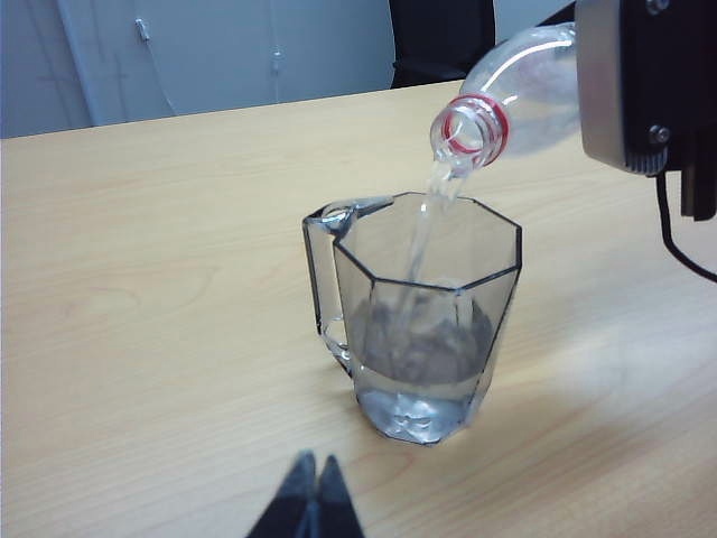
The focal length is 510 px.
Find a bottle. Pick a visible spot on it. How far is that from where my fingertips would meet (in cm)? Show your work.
Where the fingertips would meet: at (318, 474), depth ≈ 9.5 cm
Bottle: at (513, 107), depth ≈ 22.2 cm
Forward = object depth - fingertip depth = 22.2 - 9.5 = 12.7 cm
Right of the fingertips ≈ 7.3 cm
Down from the fingertips ≈ -10.9 cm
Distance = sqrt(forward^2 + right^2 + down^2) = sqrt(12.7^2 + 7.3^2 + (-10.9)^2) = 18.3 cm
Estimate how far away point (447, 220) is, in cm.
24.8
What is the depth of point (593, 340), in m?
0.313
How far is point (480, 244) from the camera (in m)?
0.240
